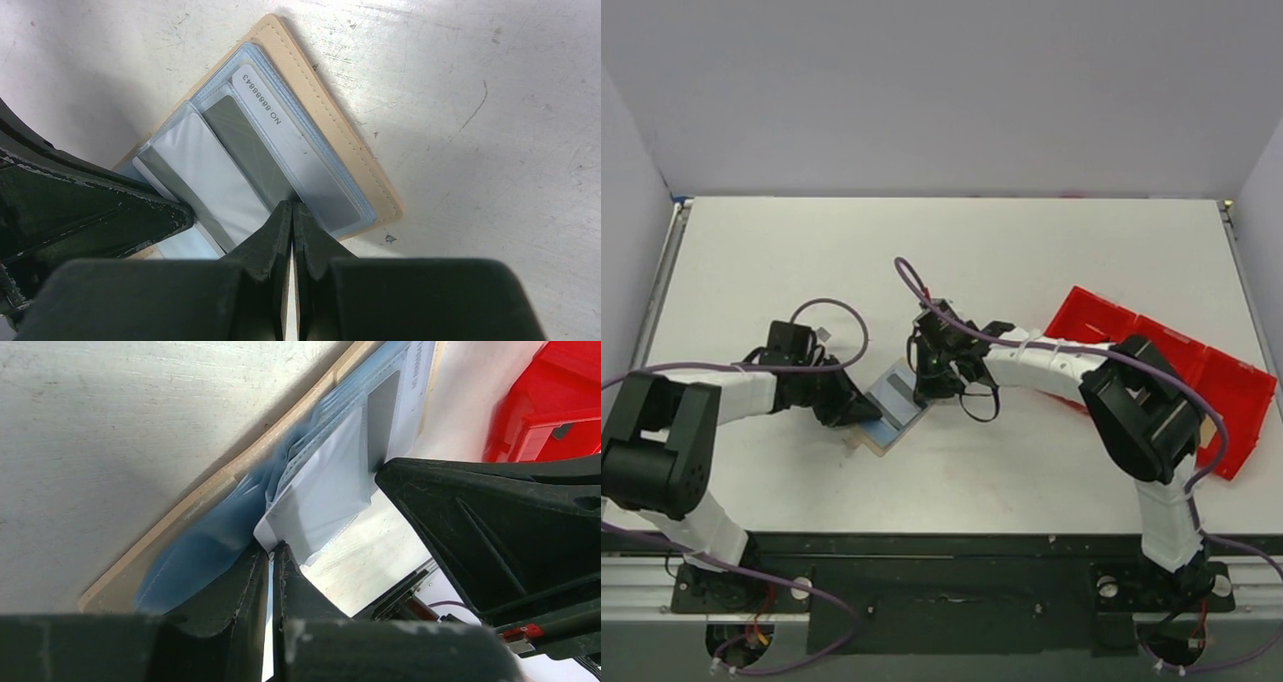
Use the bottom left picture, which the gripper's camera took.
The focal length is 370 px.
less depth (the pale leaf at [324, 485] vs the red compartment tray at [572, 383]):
The pale leaf
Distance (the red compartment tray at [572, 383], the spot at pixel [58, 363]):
35.0 centimetres
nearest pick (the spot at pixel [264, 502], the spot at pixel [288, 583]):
The spot at pixel [288, 583]
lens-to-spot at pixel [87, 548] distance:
9.3 centimetres
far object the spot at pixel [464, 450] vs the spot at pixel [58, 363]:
The spot at pixel [464, 450]
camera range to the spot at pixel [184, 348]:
8.0 centimetres
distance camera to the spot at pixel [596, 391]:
28.4 centimetres
